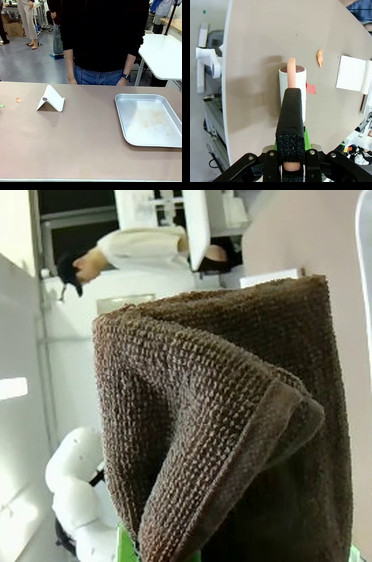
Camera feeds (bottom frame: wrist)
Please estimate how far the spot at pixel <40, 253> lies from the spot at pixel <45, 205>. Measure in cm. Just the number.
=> 67.1
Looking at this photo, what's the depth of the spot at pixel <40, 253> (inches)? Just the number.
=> 241.4
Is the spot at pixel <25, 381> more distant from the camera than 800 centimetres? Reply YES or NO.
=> NO
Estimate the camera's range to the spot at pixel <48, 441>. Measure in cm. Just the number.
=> 582.8
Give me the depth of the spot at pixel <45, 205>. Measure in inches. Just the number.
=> 242.4
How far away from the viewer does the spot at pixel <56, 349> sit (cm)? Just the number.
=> 596.1
